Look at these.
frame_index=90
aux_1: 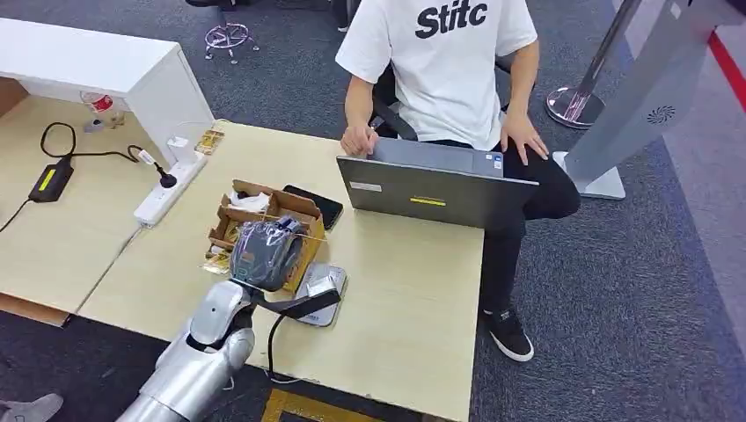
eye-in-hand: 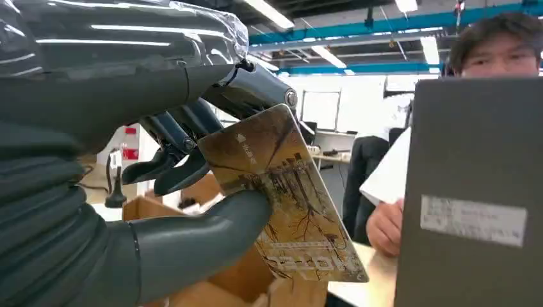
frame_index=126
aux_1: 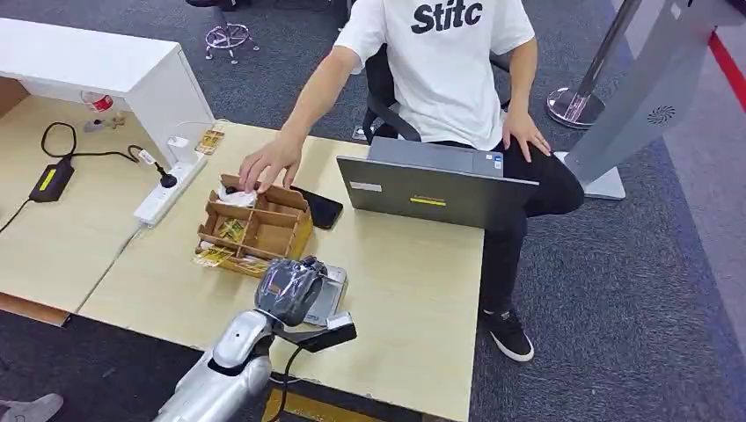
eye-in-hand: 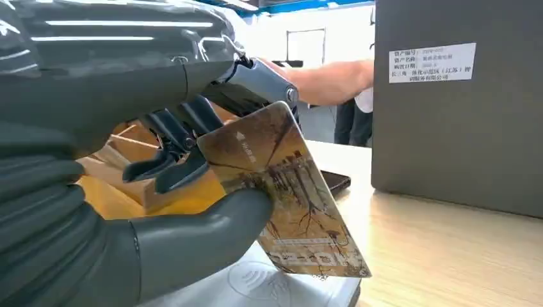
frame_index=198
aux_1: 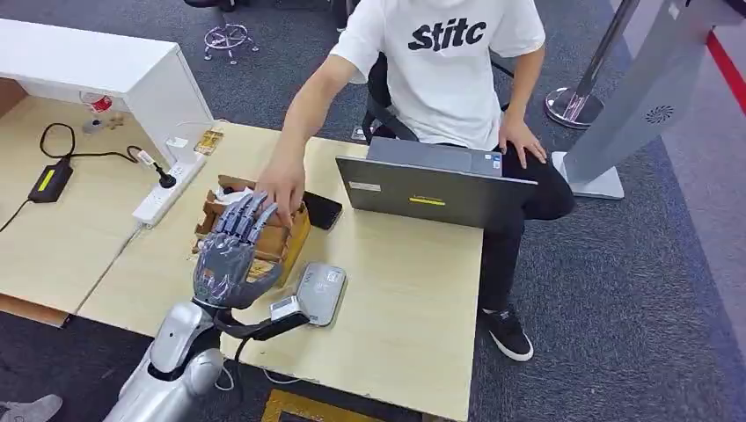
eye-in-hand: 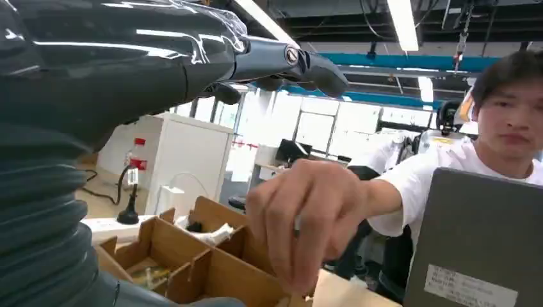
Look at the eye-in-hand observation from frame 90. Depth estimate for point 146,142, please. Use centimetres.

~54.5 centimetres

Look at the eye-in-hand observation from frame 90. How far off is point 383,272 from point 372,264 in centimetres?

~2.5 centimetres

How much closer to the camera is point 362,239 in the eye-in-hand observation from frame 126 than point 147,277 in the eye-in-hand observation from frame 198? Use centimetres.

7.1 centimetres

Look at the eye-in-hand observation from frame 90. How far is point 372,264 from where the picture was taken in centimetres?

~43.2 centimetres

